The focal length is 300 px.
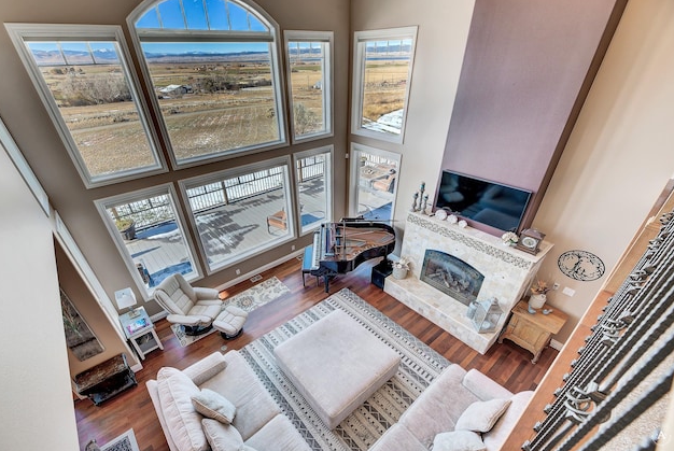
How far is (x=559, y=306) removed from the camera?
4.68 metres

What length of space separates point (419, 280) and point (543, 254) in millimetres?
2213

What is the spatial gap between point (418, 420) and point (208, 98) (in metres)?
5.54

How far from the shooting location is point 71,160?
3.92 metres

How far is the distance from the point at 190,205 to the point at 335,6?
177 inches

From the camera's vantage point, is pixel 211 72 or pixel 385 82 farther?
pixel 385 82

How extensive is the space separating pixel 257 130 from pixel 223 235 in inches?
89.2

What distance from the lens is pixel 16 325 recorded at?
1238mm

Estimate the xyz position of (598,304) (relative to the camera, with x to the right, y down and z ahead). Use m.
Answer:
(2.08, 0.63, 2.35)

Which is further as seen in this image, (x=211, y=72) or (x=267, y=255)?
(x=267, y=255)

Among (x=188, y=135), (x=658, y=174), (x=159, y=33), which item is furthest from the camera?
(x=188, y=135)

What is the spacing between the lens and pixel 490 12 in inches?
153

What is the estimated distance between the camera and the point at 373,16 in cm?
544

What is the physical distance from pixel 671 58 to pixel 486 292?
356cm

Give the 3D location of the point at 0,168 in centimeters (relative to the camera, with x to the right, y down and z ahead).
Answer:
(-241, -41, 215)

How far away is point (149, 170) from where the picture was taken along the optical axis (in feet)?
15.0

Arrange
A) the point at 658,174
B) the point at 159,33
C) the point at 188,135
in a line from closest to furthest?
the point at 658,174 < the point at 159,33 < the point at 188,135

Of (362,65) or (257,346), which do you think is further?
(362,65)

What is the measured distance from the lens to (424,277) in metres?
5.84

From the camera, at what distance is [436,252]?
18.1 ft

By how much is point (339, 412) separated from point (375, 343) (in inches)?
41.3

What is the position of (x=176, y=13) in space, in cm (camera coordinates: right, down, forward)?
(-229, -301, 425)

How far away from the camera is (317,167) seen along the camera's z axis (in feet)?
22.3
